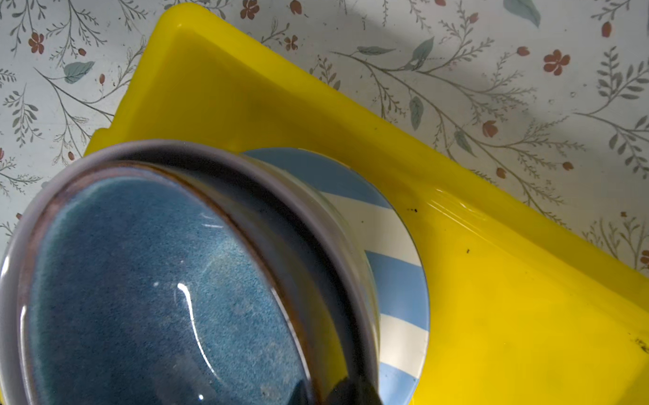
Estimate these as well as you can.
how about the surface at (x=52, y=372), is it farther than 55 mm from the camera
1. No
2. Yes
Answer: 2
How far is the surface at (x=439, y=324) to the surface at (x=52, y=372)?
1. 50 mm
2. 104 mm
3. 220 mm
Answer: 3
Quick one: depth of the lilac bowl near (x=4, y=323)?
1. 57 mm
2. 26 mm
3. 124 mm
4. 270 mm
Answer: 3
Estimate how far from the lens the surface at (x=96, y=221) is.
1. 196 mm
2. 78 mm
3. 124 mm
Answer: 3
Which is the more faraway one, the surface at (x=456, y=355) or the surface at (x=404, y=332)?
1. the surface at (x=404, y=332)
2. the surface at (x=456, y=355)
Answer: 2
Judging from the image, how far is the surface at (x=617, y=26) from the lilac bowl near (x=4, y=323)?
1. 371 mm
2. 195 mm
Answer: 1
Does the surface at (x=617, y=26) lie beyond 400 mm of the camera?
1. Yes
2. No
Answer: 2
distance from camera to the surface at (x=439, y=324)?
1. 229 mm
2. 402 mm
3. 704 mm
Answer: 1
